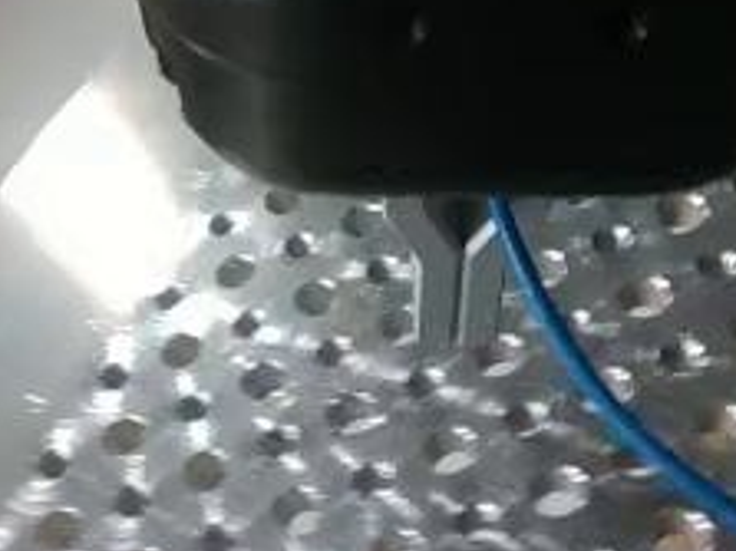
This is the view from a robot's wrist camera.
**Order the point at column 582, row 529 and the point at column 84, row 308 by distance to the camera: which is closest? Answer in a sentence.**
I'd say the point at column 582, row 529.

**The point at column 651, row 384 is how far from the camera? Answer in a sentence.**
The camera is 17.3 cm from the point at column 651, row 384.

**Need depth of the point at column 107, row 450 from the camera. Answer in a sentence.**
I'd say 19.3 cm.

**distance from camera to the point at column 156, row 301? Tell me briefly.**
Somewhere near 21.1 cm.

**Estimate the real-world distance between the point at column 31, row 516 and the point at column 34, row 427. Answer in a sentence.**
My estimate is 1.9 cm.

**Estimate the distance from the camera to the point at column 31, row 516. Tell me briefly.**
About 18.8 cm.

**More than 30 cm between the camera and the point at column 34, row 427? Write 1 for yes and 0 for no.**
0

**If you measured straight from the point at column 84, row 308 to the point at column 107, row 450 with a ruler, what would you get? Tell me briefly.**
3.6 cm

